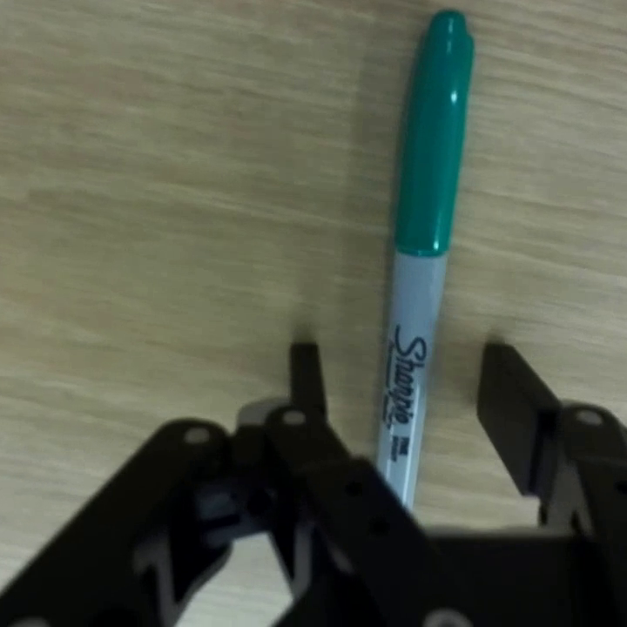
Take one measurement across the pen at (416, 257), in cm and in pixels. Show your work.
Actual span: about 1.2 cm
Edges: (394, 254), (445, 261)
Span in pixels = sqrt((445 - 394)^2 + (261 - 254)^2) = 51 px
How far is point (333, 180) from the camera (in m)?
0.15
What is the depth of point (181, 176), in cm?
14.5
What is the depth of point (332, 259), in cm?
15.3
